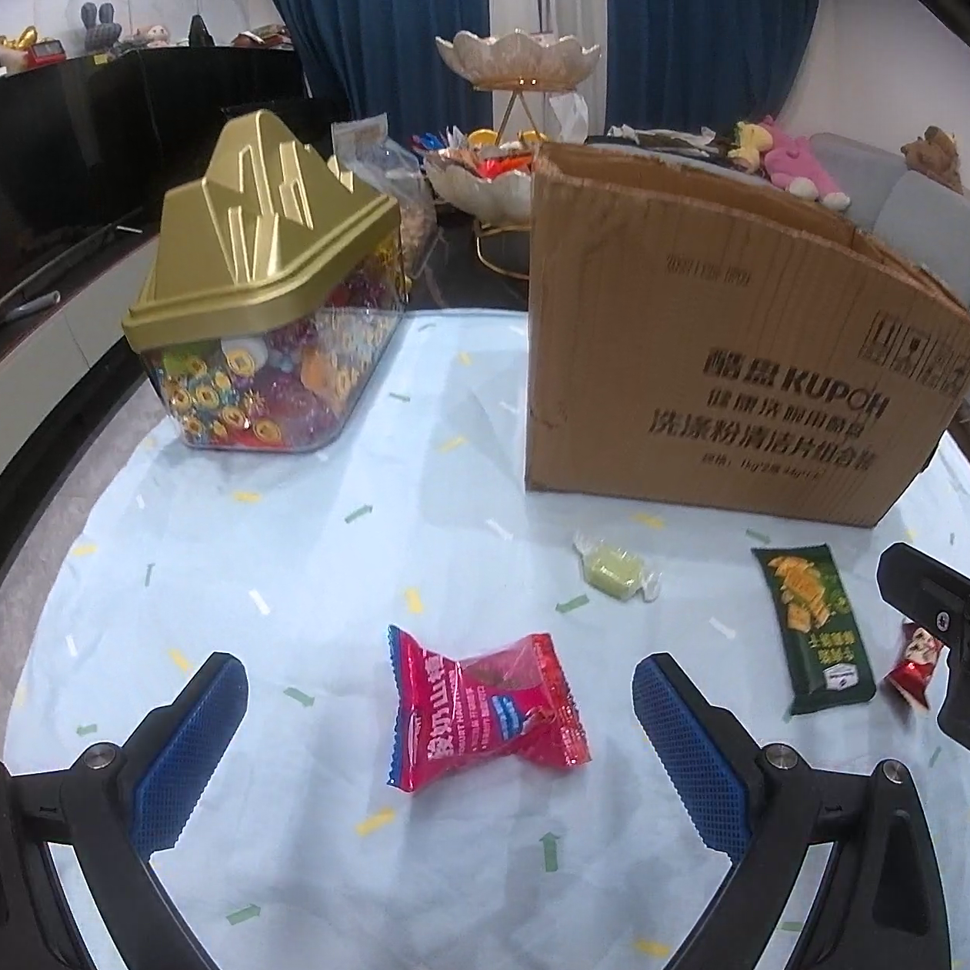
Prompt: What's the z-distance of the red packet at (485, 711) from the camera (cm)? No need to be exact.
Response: roughly 13 centimeters

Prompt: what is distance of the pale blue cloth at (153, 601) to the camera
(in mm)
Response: roughly 200 millimeters

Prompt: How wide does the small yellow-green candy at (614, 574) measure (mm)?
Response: roughly 21 millimeters

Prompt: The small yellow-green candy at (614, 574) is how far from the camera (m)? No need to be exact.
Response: roughly 0.19 meters

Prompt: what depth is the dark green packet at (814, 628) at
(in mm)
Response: roughly 158 millimeters

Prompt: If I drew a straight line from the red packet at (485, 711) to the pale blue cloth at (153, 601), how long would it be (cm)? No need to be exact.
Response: roughly 17 centimeters

